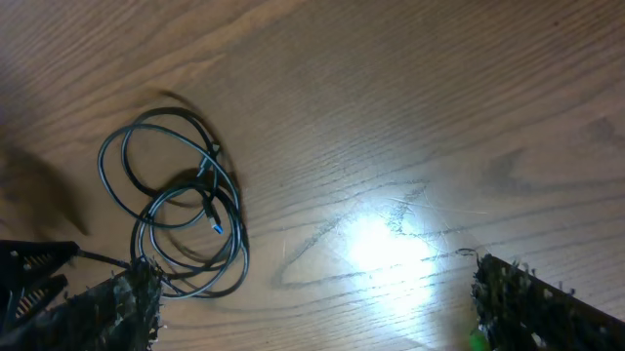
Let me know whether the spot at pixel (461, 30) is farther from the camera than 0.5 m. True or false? False
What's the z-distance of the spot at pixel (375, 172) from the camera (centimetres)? 28.1 cm
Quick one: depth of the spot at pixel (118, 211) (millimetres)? 367 mm
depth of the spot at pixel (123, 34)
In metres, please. 0.305 m
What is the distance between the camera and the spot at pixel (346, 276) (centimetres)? 31.7 cm
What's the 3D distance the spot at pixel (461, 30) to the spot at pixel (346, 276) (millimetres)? 238 mm
